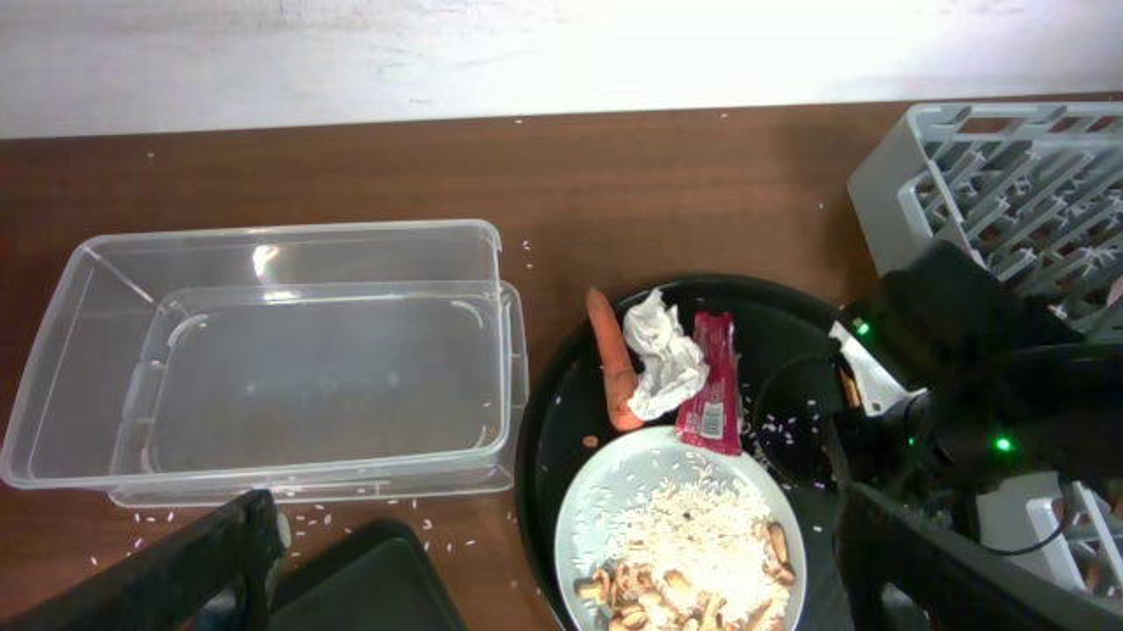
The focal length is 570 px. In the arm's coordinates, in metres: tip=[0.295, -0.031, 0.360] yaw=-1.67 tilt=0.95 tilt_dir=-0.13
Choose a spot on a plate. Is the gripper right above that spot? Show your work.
Plate: pixel (683, 544)
Where the gripper would land: (537, 596)
Offset right in the image: about 0.110 m
Offset up in the image: about 0.036 m
Image right, in the arm's axes = (cos(yaw), sin(yaw)) = (cos(-1.67), sin(-1.67)) = (-0.099, -0.995)
Image up, in the arm's axes = (-sin(yaw), cos(yaw)) = (0.995, -0.099)
Move = offset right * image right + offset up * image up = 0.110 * (-0.099, -0.995) + 0.036 * (0.995, -0.099) = (0.025, -0.113) m
Goal = tip + move = (0.295, -0.031) + (0.025, -0.113) = (0.320, -0.144) m
Length of the move = sqrt(0.025^2 + (-0.113)^2) = 0.116 m
Lined up (within 0.02 m)? 0.116 >= 0.02, so no
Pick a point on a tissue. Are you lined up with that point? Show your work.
Tissue: pixel (662, 351)
Where the gripper would land: (537, 596)
Offset right in the image: about 0.102 m
Offset up in the image: about 0.190 m
Image right, in the arm's axes = (cos(yaw), sin(yaw)) = (cos(-1.67), sin(-1.67)) = (-0.099, -0.995)
Image up, in the arm's axes = (-sin(yaw), cos(yaw)) = (0.995, -0.099)
Move = offset right * image right + offset up * image up = 0.102 * (-0.099, -0.995) + 0.190 * (0.995, -0.099) = (0.179, -0.120) m
Goal = tip + move = (0.295, -0.031) + (0.179, -0.120) = (0.474, -0.151) m
Length of the move = sqrt(0.179^2 + (-0.120)^2) = 0.216 m
Lined up (within 0.02 m)? 0.216 >= 0.02, so no
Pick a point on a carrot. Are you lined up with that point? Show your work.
Carrot: pixel (611, 351)
Where the gripper would land: (537, 596)
Offset right in the image: about 0.056 m
Offset up in the image: about 0.185 m
Image right, in the arm's axes = (cos(yaw), sin(yaw)) = (cos(-1.67), sin(-1.67)) = (-0.099, -0.995)
Image up, in the arm's axes = (-sin(yaw), cos(yaw)) = (0.995, -0.099)
Move = offset right * image right + offset up * image up = 0.056 * (-0.099, -0.995) + 0.185 * (0.995, -0.099) = (0.179, -0.074) m
Goal = tip + move = (0.295, -0.031) + (0.179, -0.074) = (0.474, -0.105) m
Length of the move = sqrt(0.179^2 + (-0.074)^2) = 0.194 m
Lined up (within 0.02 m)? 0.194 >= 0.02, so no
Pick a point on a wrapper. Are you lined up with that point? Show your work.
Wrapper: pixel (713, 379)
Where the gripper would land: (537, 596)
Offset right in the image: about 0.143 m
Offset up in the image: about 0.166 m
Image right, in the arm's axes = (cos(yaw), sin(yaw)) = (cos(-1.67), sin(-1.67)) = (-0.099, -0.995)
Image up, in the arm's axes = (-sin(yaw), cos(yaw)) = (0.995, -0.099)
Move = offset right * image right + offset up * image up = 0.143 * (-0.099, -0.995) + 0.166 * (0.995, -0.099) = (0.151, -0.159) m
Goal = tip + move = (0.295, -0.031) + (0.151, -0.159) = (0.446, -0.190) m
Length of the move = sqrt(0.151^2 + (-0.159)^2) = 0.219 m
Lined up (within 0.02 m)? 0.219 >= 0.02, so no
